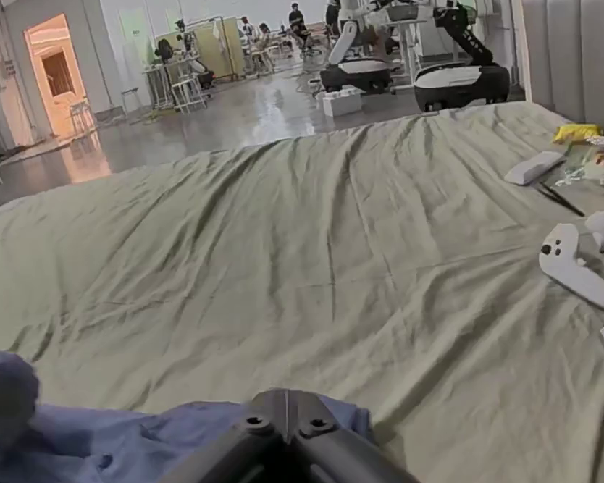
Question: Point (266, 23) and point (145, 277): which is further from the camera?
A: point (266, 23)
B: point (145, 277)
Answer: A: point (266, 23)

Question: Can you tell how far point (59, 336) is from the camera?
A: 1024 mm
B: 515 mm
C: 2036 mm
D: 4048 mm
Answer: B: 515 mm

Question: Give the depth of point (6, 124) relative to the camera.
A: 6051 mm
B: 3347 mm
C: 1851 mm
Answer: A: 6051 mm

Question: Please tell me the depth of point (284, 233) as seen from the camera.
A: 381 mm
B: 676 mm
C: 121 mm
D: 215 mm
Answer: B: 676 mm

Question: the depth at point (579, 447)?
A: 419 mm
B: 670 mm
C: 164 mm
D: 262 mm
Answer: D: 262 mm

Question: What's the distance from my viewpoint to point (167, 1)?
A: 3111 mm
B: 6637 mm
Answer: B: 6637 mm

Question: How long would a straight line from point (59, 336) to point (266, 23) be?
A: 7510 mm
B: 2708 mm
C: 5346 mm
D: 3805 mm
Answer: A: 7510 mm

